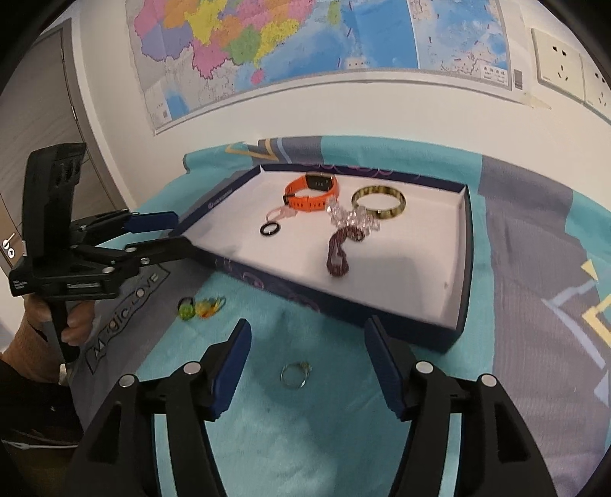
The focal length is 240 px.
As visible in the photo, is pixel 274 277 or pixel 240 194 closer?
pixel 274 277

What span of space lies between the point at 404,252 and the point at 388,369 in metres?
0.140

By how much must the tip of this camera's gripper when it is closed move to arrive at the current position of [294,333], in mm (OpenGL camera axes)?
(-10, -13, -34)

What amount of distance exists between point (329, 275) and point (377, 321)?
94 mm

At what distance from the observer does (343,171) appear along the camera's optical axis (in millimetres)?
283

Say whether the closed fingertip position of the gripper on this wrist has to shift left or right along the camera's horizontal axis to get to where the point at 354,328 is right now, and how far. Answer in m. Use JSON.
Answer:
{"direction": "right", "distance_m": 0.032}

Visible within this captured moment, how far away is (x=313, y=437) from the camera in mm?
109

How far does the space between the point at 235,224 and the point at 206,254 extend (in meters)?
0.083

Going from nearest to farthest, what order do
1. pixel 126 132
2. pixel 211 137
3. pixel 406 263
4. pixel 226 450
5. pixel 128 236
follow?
pixel 226 450 < pixel 406 263 < pixel 128 236 < pixel 211 137 < pixel 126 132

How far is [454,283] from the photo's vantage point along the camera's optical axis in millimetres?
160

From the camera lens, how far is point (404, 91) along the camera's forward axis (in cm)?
24.3

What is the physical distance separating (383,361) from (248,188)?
0.318 meters

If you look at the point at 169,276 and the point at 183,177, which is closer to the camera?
the point at 169,276

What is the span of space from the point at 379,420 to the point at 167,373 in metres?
0.162

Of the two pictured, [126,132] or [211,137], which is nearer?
[211,137]

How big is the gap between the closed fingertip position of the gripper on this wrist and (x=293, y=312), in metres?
0.048

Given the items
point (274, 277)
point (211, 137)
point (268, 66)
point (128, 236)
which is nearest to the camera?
point (274, 277)

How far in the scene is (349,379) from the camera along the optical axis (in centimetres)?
13.1

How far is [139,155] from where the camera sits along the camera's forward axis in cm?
73.6

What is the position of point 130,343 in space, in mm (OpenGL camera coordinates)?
(-180, -80, -179)

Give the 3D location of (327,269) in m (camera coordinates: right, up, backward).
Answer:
(0.018, -0.004, -0.200)

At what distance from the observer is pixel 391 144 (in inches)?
11.77

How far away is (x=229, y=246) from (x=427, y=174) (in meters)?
0.287

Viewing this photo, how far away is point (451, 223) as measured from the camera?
21.1 centimetres

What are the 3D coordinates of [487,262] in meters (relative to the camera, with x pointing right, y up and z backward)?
(0.163, 0.002, -0.166)

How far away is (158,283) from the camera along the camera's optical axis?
0.770 ft

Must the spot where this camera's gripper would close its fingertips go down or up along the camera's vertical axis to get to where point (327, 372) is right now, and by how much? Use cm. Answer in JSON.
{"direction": "down", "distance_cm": 3.2}
